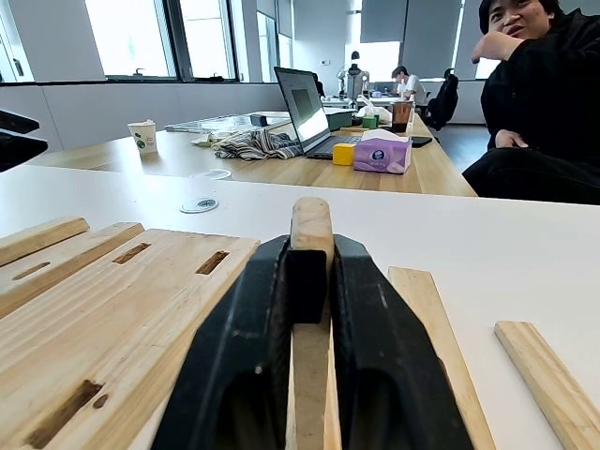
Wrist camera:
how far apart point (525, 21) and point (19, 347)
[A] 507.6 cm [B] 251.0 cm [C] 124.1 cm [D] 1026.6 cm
C
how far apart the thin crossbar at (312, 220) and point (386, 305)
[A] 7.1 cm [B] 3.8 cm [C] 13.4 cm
B
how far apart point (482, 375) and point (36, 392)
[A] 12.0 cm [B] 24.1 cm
B
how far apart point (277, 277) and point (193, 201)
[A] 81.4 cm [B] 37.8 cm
B
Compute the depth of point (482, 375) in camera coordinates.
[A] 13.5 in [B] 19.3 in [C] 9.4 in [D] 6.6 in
D
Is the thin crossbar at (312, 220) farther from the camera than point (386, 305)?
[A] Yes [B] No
A
